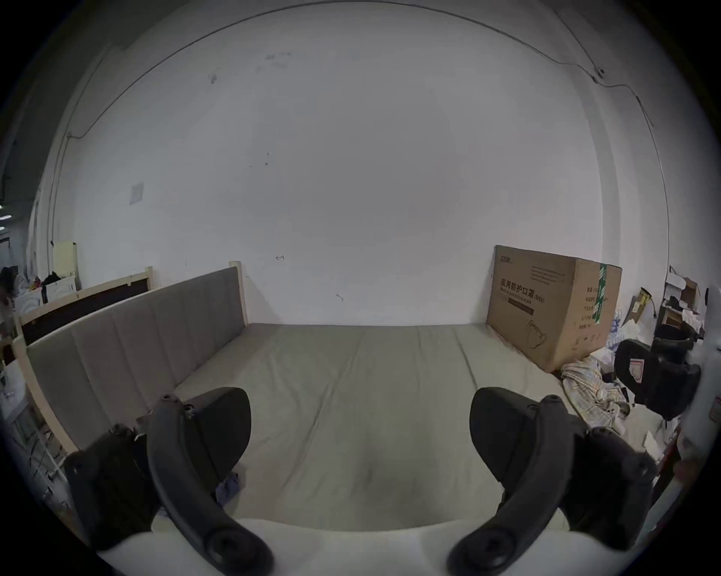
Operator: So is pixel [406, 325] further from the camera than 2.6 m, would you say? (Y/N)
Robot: N
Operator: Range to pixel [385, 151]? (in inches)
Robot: approx. 38.3 in
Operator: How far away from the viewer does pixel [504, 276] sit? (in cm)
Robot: approx. 103.5 cm
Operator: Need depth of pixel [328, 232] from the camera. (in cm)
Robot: approx. 108.7 cm
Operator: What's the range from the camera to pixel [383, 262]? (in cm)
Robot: approx. 112.4 cm
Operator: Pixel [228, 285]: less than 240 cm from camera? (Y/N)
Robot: Y
